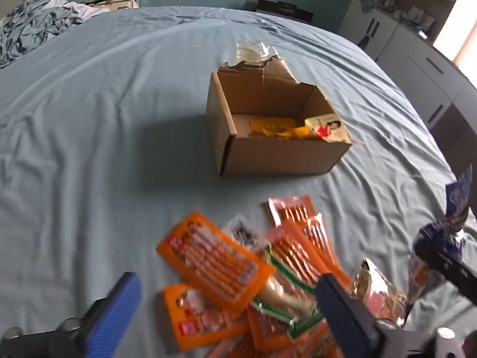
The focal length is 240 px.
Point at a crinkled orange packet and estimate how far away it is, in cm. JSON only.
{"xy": [215, 264], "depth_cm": 23.6}
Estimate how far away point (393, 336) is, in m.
0.060
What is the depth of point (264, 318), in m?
0.218
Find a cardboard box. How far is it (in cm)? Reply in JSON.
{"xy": [245, 91], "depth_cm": 32.7}
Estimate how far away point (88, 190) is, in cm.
26.1
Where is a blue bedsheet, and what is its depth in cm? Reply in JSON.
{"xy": [58, 171], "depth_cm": 26.3}
